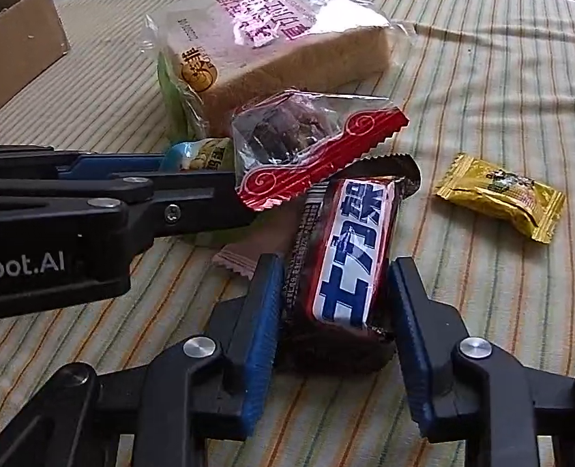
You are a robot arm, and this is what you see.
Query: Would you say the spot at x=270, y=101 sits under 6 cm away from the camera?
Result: no
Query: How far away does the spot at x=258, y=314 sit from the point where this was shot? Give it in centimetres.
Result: 9.6 cm
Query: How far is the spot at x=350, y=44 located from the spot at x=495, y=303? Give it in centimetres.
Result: 13.2 cm
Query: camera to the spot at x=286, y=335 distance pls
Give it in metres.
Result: 0.111 m
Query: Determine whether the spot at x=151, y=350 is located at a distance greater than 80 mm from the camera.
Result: yes
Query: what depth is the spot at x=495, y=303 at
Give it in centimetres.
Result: 11.7 cm
